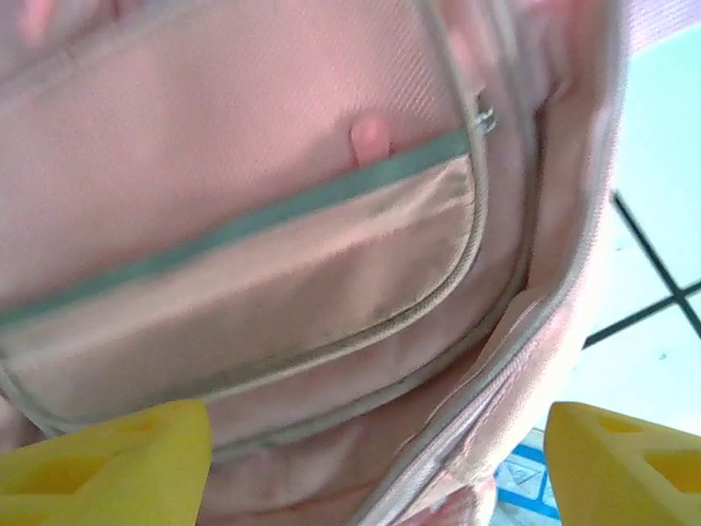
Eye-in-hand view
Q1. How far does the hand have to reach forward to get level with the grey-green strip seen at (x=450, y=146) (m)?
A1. About 0.091 meters.

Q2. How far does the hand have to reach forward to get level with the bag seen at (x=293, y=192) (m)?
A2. About 0.098 meters.

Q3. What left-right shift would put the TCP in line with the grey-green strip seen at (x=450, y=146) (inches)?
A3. 1.0 inches to the right, more or less.

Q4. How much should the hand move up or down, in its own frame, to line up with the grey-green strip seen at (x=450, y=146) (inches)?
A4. It's 1.2 inches up.

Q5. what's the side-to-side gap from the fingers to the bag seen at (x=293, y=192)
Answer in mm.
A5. Close to 29 millimeters to the left.

